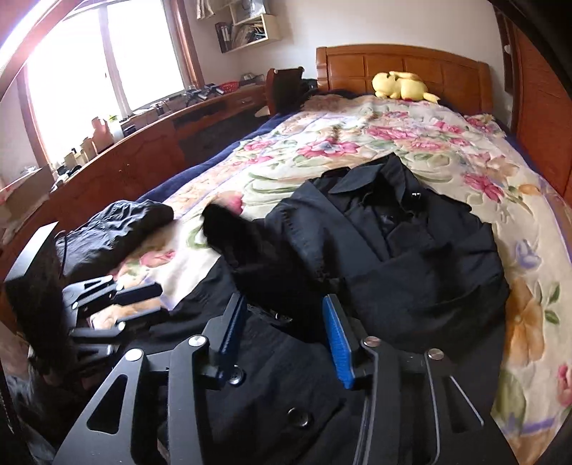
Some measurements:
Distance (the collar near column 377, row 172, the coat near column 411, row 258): 22.5 cm
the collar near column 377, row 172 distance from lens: 41.7 cm
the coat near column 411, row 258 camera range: 26.6 cm
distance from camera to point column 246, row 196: 55.6 cm
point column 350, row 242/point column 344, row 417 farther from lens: Point column 350, row 242
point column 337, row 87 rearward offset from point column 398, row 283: 117.2 cm
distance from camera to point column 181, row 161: 121.1 cm
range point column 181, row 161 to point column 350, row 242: 125.2 cm
